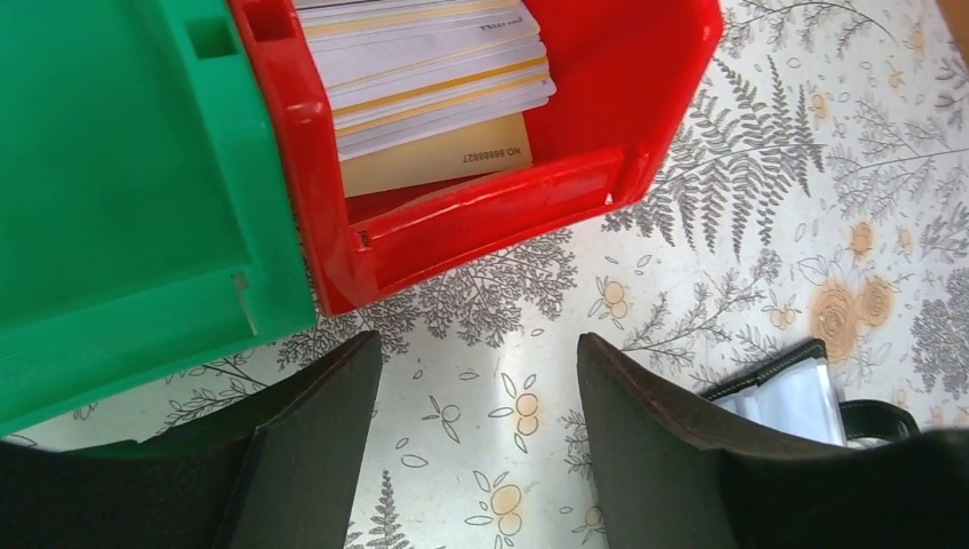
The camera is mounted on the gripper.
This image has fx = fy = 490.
(1) Turning the picture 90 degrees anticlockwise into portrait, which half would hold the red bin at pixel (x=631, y=46), the bottom or top?
Solution: Top
(2) To move the red bin at pixel (x=631, y=46) toward the frame edge it is already nearest, should the wrist yaw right or left?
Solution: Left
